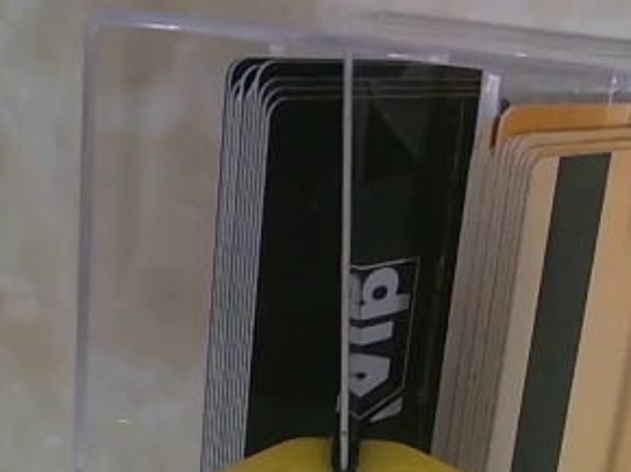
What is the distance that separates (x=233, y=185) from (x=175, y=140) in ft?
0.32

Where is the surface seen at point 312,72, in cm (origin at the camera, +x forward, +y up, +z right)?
(12.1, 2.3, 0.0)

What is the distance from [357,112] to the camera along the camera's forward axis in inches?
4.93

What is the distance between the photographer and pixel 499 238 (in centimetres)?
12.1

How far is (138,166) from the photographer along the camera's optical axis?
0.23 m

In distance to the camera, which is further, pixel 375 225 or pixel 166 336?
pixel 166 336

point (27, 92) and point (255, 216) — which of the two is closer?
point (255, 216)

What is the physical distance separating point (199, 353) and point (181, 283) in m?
0.02

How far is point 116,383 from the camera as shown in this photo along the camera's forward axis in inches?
9.72

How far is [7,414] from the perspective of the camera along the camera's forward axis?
0.902 ft

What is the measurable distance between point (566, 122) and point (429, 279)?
3.4cm

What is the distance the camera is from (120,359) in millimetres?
244

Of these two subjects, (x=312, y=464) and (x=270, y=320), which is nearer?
(x=312, y=464)

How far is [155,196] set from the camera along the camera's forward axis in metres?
0.23

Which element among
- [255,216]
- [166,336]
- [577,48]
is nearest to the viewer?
[255,216]

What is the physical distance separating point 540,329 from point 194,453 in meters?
0.14

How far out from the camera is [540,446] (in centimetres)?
13.5

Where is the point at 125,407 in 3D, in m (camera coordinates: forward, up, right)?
(0.247, -0.048, -0.054)

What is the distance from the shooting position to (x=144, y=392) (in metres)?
0.24

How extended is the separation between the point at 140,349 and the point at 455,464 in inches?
5.04

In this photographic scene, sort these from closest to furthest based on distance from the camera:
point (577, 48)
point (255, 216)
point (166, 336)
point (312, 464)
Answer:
point (312, 464), point (255, 216), point (577, 48), point (166, 336)

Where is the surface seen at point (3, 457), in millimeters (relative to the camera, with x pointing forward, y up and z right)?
(281, -71, -100)
